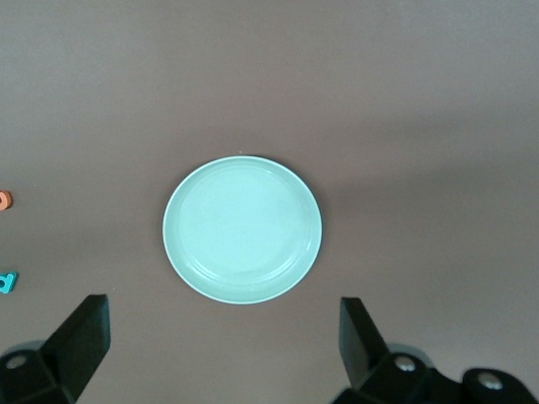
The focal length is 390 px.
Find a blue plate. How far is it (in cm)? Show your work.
Pixel: (242, 217)
Edge pixels: (163, 230), (321, 230)
Size in pixels = 321 - 163 = 158 px
Actual size: about 19.8 cm
Distance = focal length * actual size / size in pixels = 390 * 19.8 / 158 = 48.9 cm
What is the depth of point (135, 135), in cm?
48.5
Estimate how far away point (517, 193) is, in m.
0.511
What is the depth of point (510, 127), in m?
0.491
